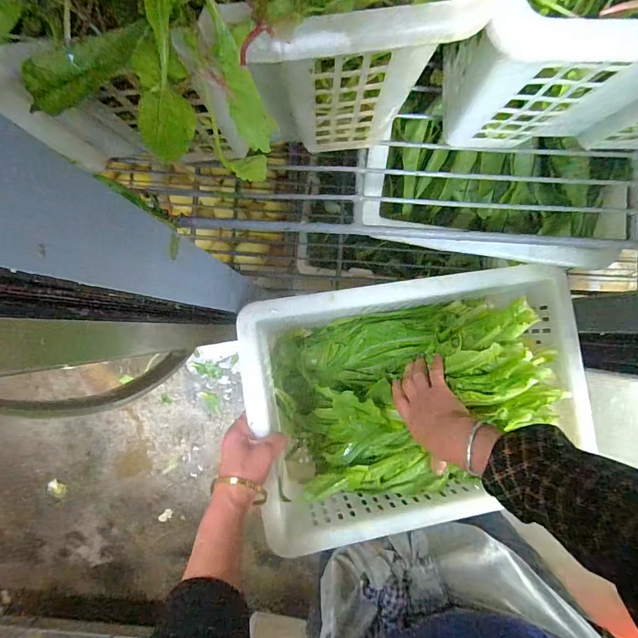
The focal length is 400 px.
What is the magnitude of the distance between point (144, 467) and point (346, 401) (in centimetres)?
97.9

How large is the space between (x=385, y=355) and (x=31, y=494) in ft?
4.36

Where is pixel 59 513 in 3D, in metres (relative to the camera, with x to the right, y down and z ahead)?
(-0.831, 0.622, 1.266)

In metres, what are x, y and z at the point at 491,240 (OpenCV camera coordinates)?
(0.219, -0.100, 0.502)

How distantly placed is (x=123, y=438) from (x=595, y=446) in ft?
4.12

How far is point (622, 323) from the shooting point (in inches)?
23.26

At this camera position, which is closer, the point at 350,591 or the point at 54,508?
the point at 350,591

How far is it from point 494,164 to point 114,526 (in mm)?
1451

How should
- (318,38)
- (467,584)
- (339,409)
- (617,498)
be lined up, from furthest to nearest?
(339,409), (467,584), (617,498), (318,38)

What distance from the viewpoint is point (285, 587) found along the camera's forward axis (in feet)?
3.90

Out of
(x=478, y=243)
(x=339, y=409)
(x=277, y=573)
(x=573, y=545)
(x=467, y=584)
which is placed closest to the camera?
(x=573, y=545)

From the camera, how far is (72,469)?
1274 millimetres

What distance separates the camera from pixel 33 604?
1295 millimetres

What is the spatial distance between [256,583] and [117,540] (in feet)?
1.56

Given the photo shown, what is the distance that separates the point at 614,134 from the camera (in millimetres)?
306

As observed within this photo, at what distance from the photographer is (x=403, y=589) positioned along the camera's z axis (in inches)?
17.22

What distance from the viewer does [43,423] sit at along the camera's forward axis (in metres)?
1.26

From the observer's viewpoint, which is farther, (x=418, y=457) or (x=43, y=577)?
(x=43, y=577)

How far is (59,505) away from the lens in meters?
1.26

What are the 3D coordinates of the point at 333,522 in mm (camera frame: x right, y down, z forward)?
(19, 264, 513)

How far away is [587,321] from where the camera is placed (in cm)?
64.1

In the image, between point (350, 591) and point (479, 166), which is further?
point (479, 166)

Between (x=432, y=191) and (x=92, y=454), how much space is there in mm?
1288
